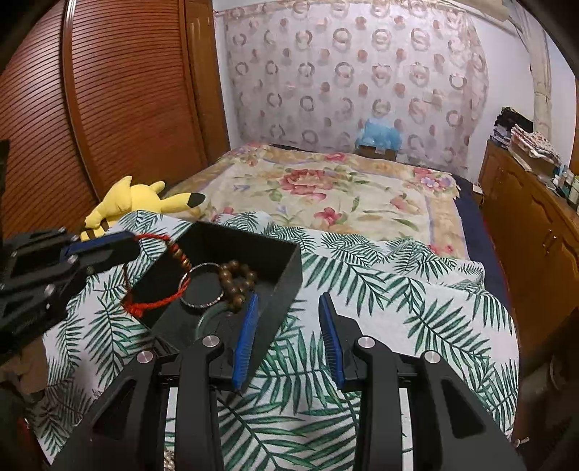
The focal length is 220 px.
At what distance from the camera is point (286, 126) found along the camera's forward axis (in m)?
1.891

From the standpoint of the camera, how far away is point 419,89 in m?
1.209

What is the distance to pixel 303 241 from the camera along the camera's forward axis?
677mm

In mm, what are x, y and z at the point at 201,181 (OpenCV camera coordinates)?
(-430, -310, 1011)

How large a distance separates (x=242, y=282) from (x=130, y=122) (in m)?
1.046

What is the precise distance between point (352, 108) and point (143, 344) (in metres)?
1.987

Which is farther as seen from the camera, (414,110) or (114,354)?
(414,110)

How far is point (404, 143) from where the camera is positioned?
1.560 m

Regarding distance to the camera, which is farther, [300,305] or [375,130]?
[375,130]

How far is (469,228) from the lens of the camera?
701 mm

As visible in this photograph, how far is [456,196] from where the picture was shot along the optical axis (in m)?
0.875

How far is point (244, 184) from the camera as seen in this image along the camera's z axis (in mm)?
1045

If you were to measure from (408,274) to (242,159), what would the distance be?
3.649 feet

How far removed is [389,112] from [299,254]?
6.123ft

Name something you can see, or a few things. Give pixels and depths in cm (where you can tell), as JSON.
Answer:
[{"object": "black box", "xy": [286, 253]}, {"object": "wooden beads", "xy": [237, 280]}, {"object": "red cord bracelet", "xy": [159, 275]}, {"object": "leaf-print cloth", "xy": [398, 290], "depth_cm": 21.3}, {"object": "silver bangle", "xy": [202, 286]}]

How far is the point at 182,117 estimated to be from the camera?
99.7 cm

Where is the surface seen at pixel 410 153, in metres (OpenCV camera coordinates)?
(1.037, -0.768, 1.576)

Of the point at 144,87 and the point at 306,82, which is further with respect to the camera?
the point at 306,82
